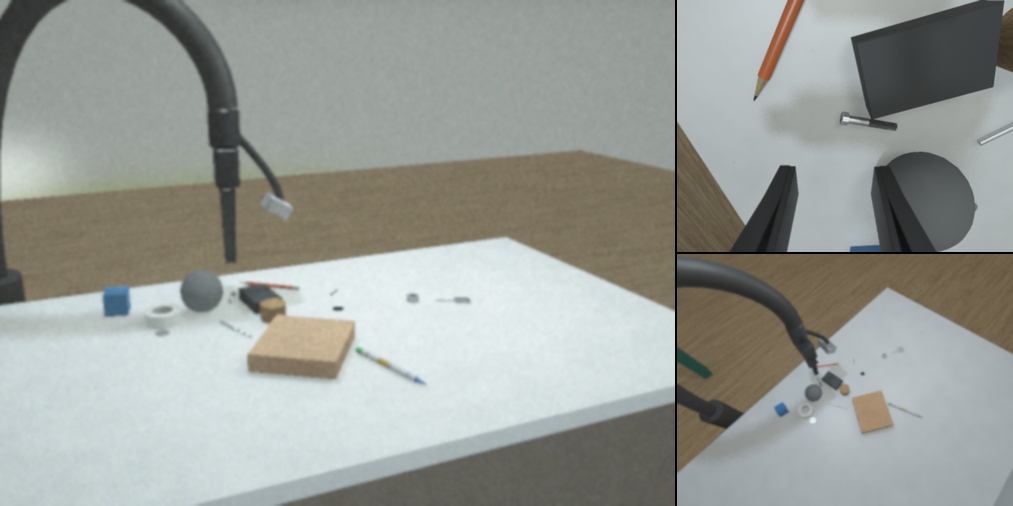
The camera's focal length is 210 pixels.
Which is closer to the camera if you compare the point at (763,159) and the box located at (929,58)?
The box located at (929,58).
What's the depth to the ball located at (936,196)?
Approximately 0.120 m.
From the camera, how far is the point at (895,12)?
Approximately 0.118 m.
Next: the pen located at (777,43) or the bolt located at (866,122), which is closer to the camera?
The pen.
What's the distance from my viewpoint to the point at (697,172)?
Approximately 1.079 m.
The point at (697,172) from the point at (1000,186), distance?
Approximately 1.262 m.
